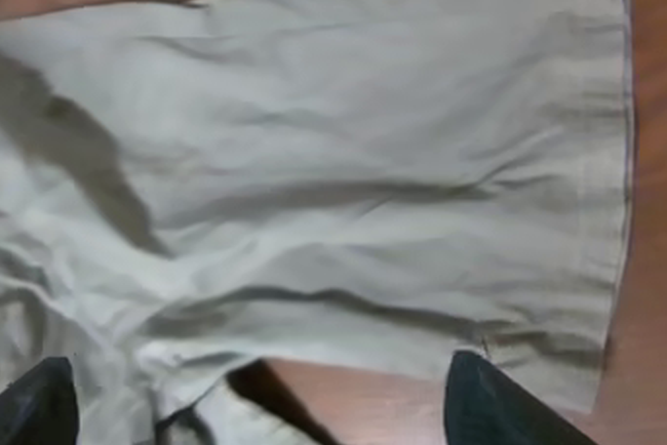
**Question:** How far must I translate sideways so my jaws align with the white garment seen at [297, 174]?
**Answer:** Right by 2.4 centimeters

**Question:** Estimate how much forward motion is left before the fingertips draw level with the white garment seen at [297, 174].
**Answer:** 29.5 centimeters

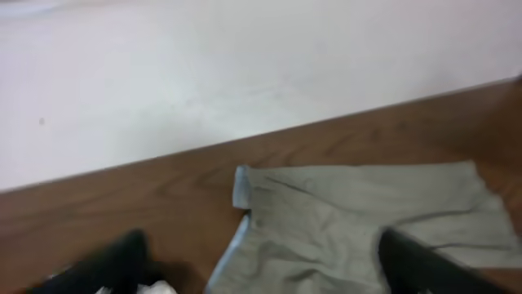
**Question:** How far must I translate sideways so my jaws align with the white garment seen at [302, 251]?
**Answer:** Right by 7.5 centimeters

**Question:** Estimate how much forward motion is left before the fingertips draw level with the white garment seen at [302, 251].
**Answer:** 29.4 centimeters

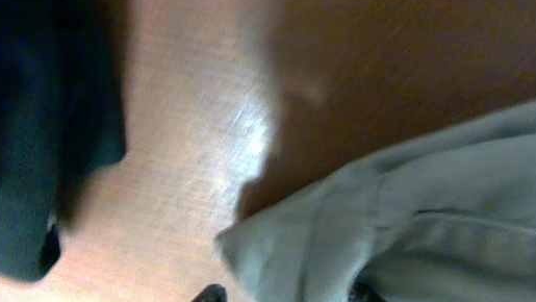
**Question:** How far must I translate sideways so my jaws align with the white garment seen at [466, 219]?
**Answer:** Right by 5.2 centimeters

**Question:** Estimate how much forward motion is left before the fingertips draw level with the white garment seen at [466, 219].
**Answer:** 1.1 centimeters

